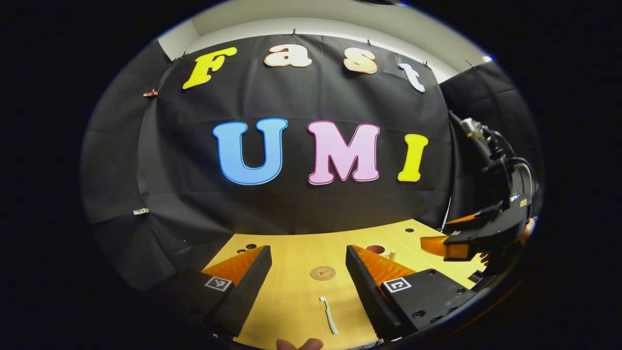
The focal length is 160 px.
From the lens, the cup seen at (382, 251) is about 17.6 inches away.
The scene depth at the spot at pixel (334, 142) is 26.2 inches.
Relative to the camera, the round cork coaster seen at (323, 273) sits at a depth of 18.6 inches.
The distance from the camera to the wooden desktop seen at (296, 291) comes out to 14.8 inches.
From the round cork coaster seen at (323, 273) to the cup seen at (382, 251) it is 9.1 inches.
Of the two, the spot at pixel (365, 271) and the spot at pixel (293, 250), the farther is the spot at pixel (293, 250).
